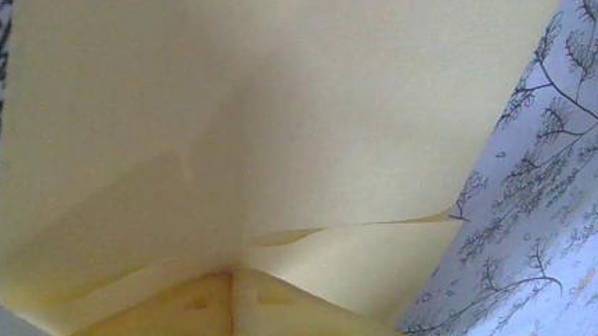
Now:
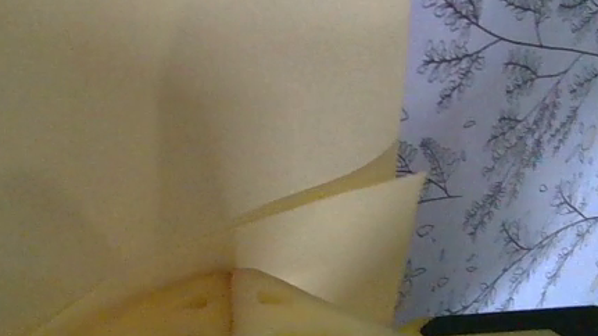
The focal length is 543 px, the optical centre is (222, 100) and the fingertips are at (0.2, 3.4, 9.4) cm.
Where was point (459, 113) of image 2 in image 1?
[498, 141]
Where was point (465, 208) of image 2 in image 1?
[468, 234]
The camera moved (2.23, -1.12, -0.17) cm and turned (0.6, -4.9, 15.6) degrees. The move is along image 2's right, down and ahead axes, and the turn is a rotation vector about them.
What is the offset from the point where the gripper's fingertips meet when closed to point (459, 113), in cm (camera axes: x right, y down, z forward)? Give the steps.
In image 1: (498, 141)
Lens distortion: small
Without the rotation = (498, 141) rotated by (-0.6, 4.9, -15.6) degrees = (560, 63)
Disparity in x = 560 − 459 = 101 px
Pixels from centre = 560 − 222 = 338 px
Depth = (focal length × move right − pixels from centre × move ahead) / disparity = (543 × 2.23 − 338 × (-0.17)) / 101 = (1210.89 − (-57.46)) / 101 = 1268.35 / 101 = 12.6 cm
Right of the camera = (x − centre x) × depth / focal length = (459 − 222) × 12.6 / 543 = 5.5 cm
Down from the camera = (y − centre y) × depth / focal length = (113 − 100) × 12.6 / 543 = 0.3 cm
From the fingertips = (right, down, depth) − fingertips = (5.5, 0.3, 12.6) − (0.2, 3.4, 9.4) = (5.3, -3.1, 3.2) cm
Between the fingers? no
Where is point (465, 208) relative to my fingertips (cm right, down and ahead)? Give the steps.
In image 1: (468, 234)
Lens distortion: small
Without the rotation = (468, 234) rotated by (-0.6, 4.9, -15.6) degrees = (556, 165)
Disparity in x = 556 − 465 = 91 px
Pixels from centre = 556 − 222 = 334 px
Depth = (focal length × move right − pixels from centre × move ahead) / disparity = (543 × 2.23 − 334 × (-0.17)) / 91 = (1210.89 − (-56.78)) / 91 = 1267.67 / 91 = 13.9 cm
Right of the camera = (x − centre x) × depth / focal length = (465 − 222) × 13.9 / 543 = 6.2 cm
Down from the camera = (y − centre y) × depth / focal length = (208 − 100) × 13.9 / 543 = 2.8 cm
From the fingertips = (right, down, depth) − fingertips = (6.2, 2.8, 13.9) − (0.2, 3.4, 9.4) = (6.0, -0.6, 4.5) cm
Between the fingers? no
